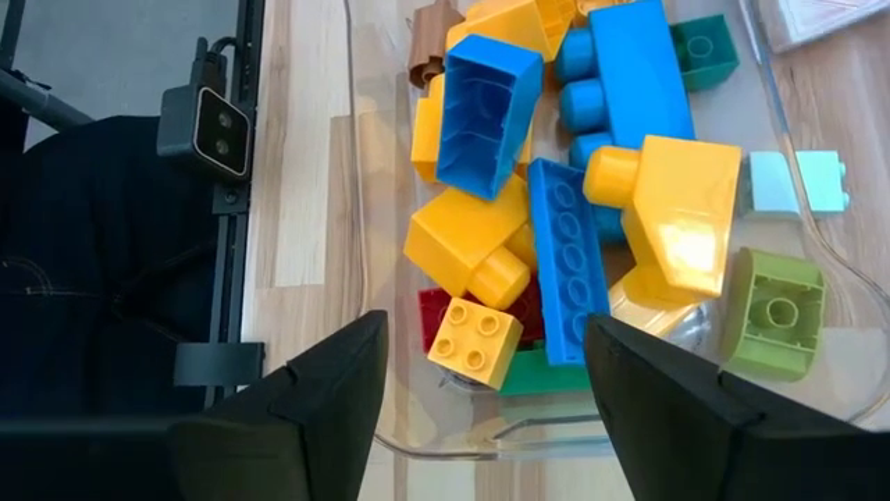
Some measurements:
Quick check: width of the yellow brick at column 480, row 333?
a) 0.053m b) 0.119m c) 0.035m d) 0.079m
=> c
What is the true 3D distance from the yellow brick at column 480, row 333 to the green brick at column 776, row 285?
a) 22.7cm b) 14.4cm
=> b
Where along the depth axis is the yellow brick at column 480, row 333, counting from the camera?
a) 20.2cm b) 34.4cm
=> a
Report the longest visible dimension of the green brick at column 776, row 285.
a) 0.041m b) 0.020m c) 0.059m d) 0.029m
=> c
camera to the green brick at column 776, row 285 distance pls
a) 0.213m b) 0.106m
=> a
